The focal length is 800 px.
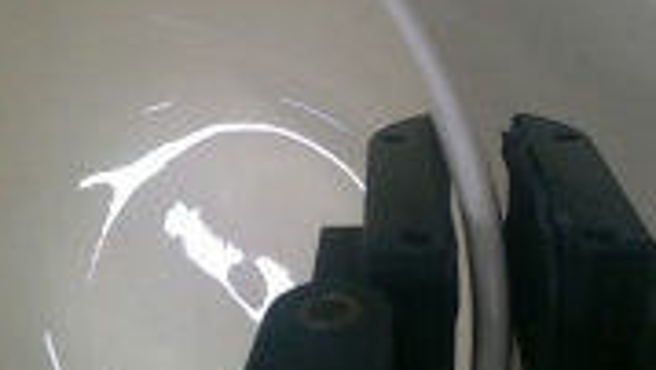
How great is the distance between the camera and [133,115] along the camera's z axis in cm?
15.8

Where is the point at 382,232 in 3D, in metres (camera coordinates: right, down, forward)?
(0.005, 0.004, 0.074)

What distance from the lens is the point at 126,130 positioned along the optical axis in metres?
0.16

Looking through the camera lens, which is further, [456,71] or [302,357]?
[456,71]

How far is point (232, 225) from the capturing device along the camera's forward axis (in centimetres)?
15.3

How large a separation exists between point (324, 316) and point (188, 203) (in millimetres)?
93

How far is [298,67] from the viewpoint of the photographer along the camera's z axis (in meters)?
0.14

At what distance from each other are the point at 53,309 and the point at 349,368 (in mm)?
120

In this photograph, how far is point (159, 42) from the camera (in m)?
0.14

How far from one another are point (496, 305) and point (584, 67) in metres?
0.07

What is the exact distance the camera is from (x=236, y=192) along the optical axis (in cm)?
15.2

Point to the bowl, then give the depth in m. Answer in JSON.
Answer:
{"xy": [1, 243], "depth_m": 0.165}

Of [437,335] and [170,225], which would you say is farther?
[170,225]

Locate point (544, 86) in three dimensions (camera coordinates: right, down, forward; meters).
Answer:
(0.039, -0.018, 0.138)

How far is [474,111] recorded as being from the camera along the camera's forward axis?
0.469 feet

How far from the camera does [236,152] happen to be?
0.500ft

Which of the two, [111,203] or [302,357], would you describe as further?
[111,203]
